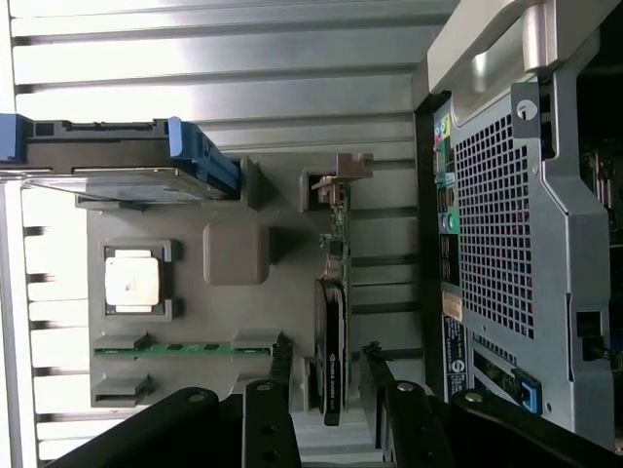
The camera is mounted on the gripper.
Question: Is point (x=327, y=26) more remote from the camera than point (x=176, y=426)?
[a] No [b] Yes
Answer: [b] Yes

Question: Determine whether point (x=421, y=327) is located at a distance greater than 60 centimetres from the camera.
[a] No [b] Yes
Answer: [a] No

Question: Is point (x=114, y=159) out past 7 centimetres from the camera?
[a] No [b] Yes
Answer: [b] Yes

